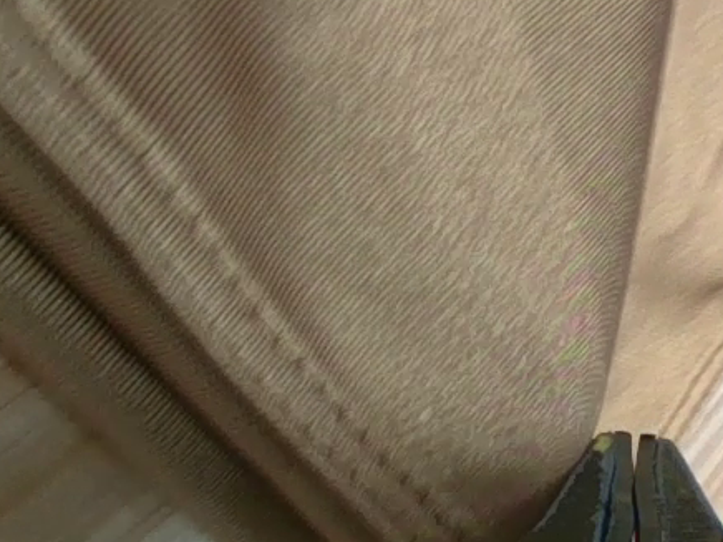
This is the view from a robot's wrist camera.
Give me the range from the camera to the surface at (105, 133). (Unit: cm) It's roughly 10.7 centimeters from the lens.
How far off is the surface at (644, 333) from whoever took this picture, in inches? It's about 6.7 inches away.
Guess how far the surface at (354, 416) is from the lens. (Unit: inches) Approximately 5.0 inches.
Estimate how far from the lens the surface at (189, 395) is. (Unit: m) It's 0.117 meters away.
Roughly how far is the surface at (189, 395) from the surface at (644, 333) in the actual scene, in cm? Estimated: 8.2 centimeters.
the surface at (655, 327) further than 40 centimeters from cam no
